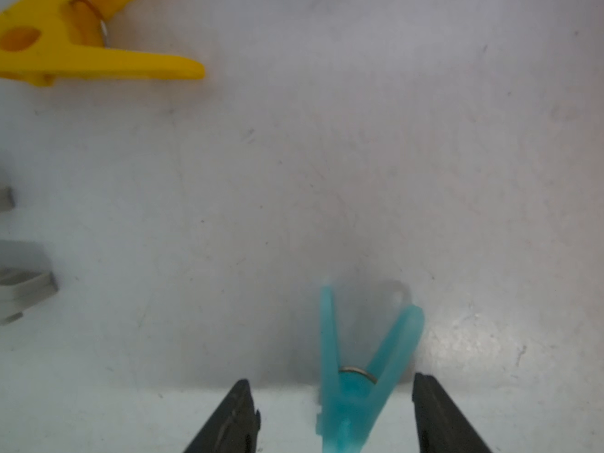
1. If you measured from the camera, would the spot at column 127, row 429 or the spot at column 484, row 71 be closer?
spot at column 484, row 71
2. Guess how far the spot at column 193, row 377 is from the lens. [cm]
10.7
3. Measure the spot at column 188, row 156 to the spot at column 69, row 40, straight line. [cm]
3.4
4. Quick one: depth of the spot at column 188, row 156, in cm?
9.0
